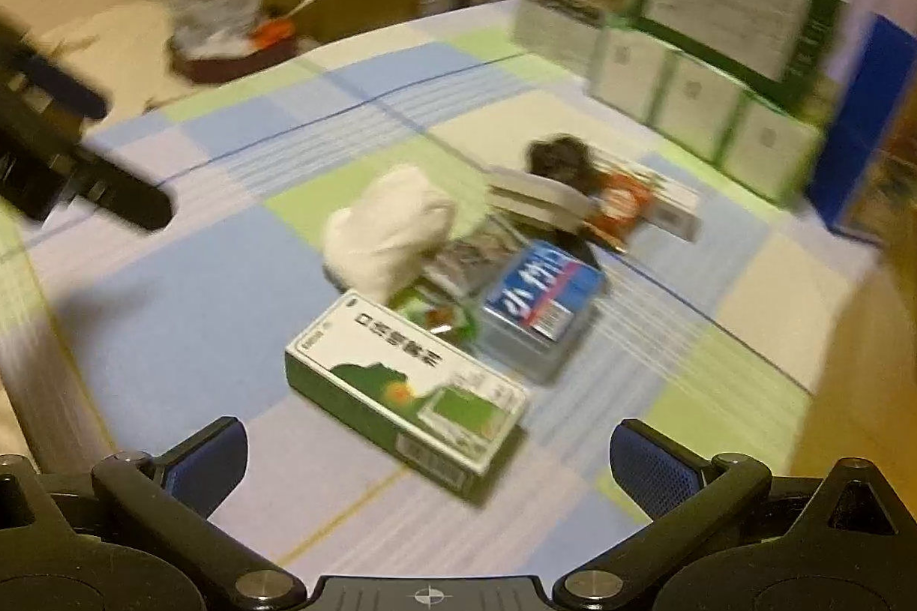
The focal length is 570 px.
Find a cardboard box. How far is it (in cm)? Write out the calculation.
Position in the image: (423, 400)
Opposite edges: (307, 329), (502, 448)
Size in pixels = √((502 - 307)² + (448 - 329)²) = 228 px
True size ≈ 11.1 cm
Depth = focal length × true size / size in pixels = 570 × 11.1 / 228 = 27.8 cm
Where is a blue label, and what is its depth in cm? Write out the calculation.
Position in the image: (548, 286)
Opposite edges: (508, 270), (580, 311)
Size in pixels = √((580 - 508)² + (311 - 270)²) = 83 px
True size ≈ 4.8 cm
Depth = focal length × true size / size in pixels = 570 × 4.8 / 83 = 33.0 cm
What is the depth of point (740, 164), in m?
0.496
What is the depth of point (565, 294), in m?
0.321
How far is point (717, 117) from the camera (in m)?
0.491
